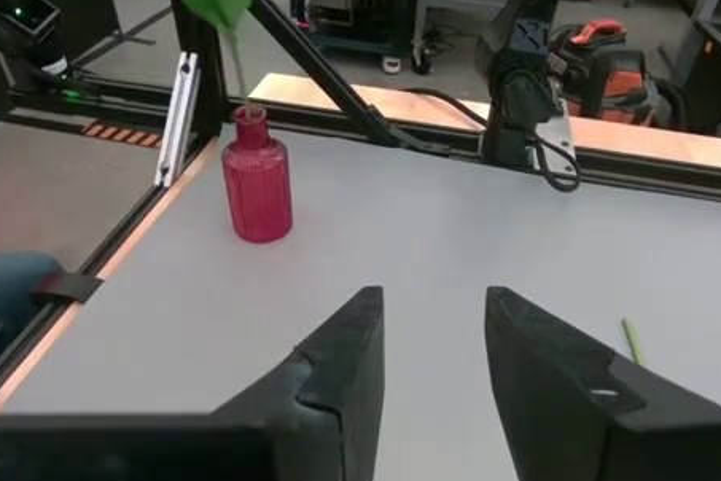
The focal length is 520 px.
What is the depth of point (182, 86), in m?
0.57
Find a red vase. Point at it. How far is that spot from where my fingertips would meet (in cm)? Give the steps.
Where the fingertips would meet: at (438, 309), depth: about 10.9 cm
Red vase: at (255, 164), depth: about 45.1 cm
Ahead = object depth - fingertip depth = 45.1 - 10.9 = 34.2 cm
Right of the fingertips: about -12.7 cm
Down from the fingertips: about -6.8 cm
Total distance = sqrt(ahead^2 + right^2 + down^2) = sqrt(34.2^2 + (-12.7)^2 + (-6.8)^2) = 37.1 cm
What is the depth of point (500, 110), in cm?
56.5
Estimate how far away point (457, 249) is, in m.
0.50
